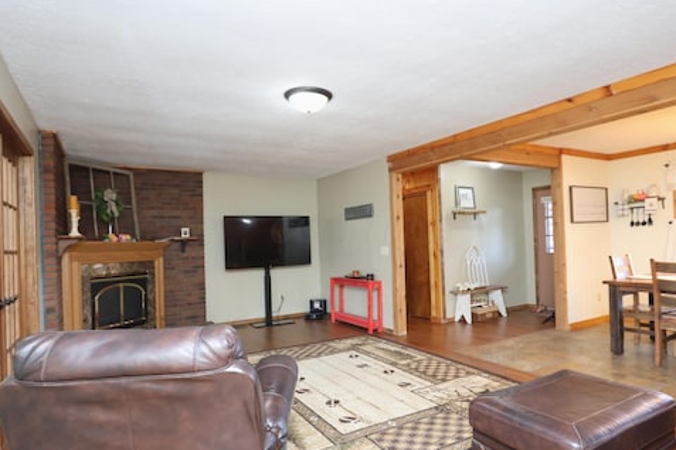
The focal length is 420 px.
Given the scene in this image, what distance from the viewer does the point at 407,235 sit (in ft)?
22.5

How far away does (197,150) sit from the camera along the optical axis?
4949 millimetres

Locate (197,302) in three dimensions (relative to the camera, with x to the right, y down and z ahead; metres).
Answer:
(-1.99, 1.11, 6.19)

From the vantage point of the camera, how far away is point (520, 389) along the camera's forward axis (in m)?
2.09

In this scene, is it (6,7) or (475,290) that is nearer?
(6,7)

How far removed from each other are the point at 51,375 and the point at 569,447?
6.00ft

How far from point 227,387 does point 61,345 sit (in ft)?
1.72

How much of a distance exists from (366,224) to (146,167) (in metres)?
3.10

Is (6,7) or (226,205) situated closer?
(6,7)

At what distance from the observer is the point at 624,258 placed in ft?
14.7

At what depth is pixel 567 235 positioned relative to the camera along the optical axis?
525 centimetres

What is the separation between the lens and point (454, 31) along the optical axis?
86.8 inches

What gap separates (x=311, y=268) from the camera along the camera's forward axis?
713cm

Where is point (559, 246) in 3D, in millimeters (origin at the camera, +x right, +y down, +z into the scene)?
(2841, 283, 5285)

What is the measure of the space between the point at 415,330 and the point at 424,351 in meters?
1.17

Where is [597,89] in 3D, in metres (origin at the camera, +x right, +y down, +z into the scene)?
(1.96, -1.02, 3.11)

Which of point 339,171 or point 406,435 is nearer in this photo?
point 406,435

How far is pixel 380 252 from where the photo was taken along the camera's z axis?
5714 millimetres

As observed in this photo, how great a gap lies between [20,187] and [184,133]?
4.53 ft

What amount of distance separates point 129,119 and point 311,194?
12.2 feet

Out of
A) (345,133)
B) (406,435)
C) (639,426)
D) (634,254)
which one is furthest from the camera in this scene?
(634,254)

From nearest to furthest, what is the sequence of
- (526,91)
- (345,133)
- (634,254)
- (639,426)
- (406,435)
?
(639,426)
(406,435)
(526,91)
(345,133)
(634,254)

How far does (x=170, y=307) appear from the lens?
6.01 meters
